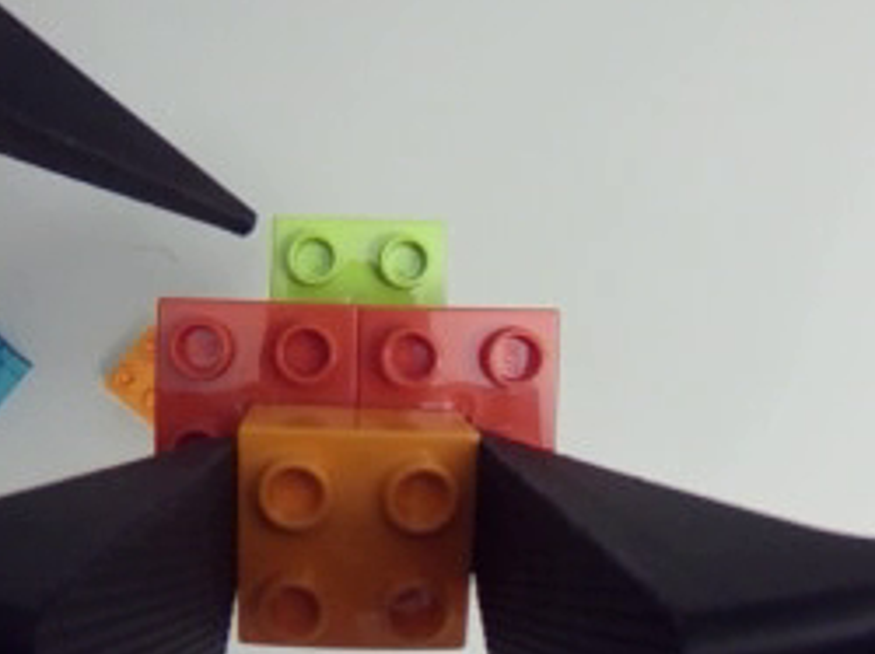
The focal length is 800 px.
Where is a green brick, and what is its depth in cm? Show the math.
Location: (348, 260)
Edge pixels: (274, 260), (442, 260)
Size in pixels = 442 − 274 = 168 px
Physical size ≈ 3.0 cm
Depth = focal length × physical size ÷ size in pixels = 800 × 3.0 ÷ 168 = 14.3 cm
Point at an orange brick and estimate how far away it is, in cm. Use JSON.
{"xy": [355, 477], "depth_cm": 10.1}
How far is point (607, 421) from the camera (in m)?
0.30
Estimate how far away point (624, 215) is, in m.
0.34
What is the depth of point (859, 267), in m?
0.32
